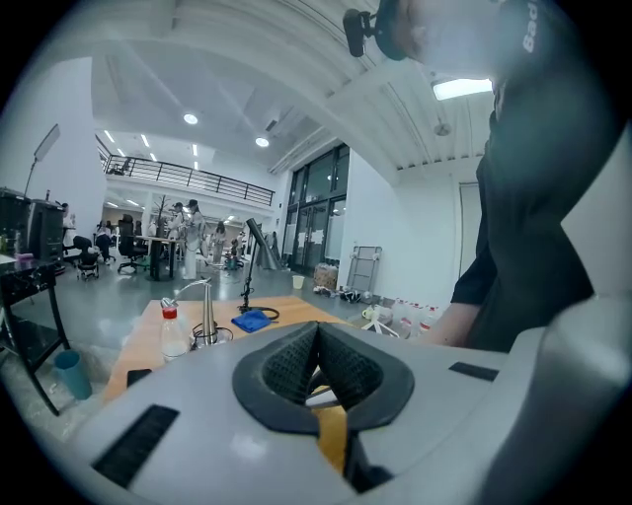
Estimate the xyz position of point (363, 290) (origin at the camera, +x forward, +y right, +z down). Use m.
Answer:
(2.427, 0.817, 0.683)

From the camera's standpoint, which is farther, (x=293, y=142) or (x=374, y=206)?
(x=293, y=142)

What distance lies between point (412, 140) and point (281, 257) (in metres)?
4.680

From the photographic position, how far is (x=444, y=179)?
162.0cm

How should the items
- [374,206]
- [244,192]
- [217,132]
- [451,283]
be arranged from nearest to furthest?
1. [451,283]
2. [374,206]
3. [217,132]
4. [244,192]

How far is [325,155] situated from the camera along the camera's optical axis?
3.877m

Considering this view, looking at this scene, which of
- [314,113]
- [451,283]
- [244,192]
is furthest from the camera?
[244,192]

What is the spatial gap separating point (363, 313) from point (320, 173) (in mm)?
3814

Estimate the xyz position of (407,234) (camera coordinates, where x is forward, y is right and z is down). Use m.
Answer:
(2.044, 1.382, -0.247)

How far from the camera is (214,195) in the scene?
376.2cm

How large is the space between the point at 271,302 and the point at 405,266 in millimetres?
1974

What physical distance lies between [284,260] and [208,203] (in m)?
2.987

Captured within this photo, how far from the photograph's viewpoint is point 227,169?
12.846 feet

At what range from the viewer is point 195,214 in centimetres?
196.3

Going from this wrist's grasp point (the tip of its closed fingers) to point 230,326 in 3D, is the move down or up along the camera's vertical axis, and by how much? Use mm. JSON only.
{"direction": "down", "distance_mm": 278}

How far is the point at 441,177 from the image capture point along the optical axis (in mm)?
1648

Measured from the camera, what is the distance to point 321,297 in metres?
2.440

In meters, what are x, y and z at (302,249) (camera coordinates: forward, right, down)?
(4.318, -0.386, -0.044)

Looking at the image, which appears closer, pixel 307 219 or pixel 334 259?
pixel 334 259

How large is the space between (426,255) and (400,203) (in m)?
0.905

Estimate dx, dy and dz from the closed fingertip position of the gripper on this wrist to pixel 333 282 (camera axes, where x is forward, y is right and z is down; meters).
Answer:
(2.923, 0.352, 0.613)

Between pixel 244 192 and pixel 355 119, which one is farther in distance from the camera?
pixel 244 192

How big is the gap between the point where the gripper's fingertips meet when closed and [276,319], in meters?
0.696

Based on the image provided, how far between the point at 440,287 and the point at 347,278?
62.34 inches

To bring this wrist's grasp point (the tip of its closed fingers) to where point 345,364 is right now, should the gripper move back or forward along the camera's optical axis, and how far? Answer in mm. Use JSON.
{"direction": "back", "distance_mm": 37}

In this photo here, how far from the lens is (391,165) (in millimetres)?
1921

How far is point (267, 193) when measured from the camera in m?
4.941
